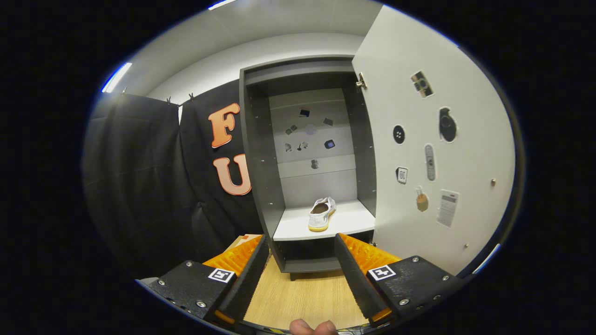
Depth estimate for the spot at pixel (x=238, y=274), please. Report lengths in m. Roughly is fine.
0.07 m
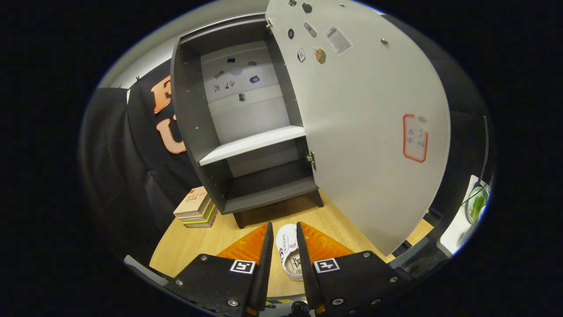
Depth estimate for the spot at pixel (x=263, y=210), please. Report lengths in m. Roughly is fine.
0.52 m
